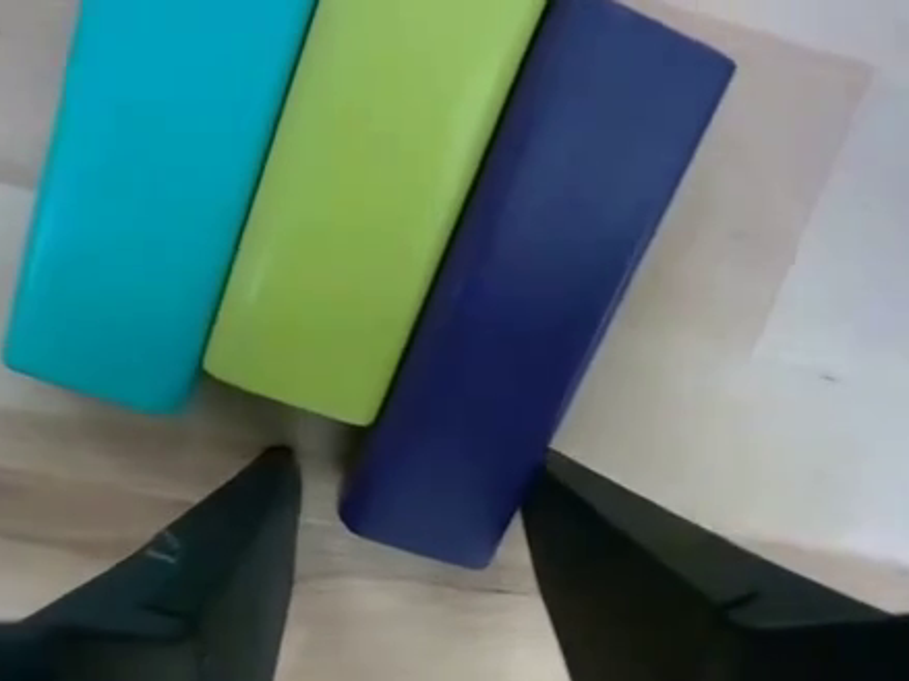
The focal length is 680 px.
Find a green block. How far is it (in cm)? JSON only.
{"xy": [375, 197], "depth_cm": 7.8}
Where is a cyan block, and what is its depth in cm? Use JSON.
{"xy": [156, 197], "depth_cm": 7.9}
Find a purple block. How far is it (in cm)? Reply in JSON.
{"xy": [531, 270], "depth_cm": 8.2}
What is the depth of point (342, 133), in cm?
7.6
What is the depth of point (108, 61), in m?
0.074
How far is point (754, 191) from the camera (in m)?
0.099
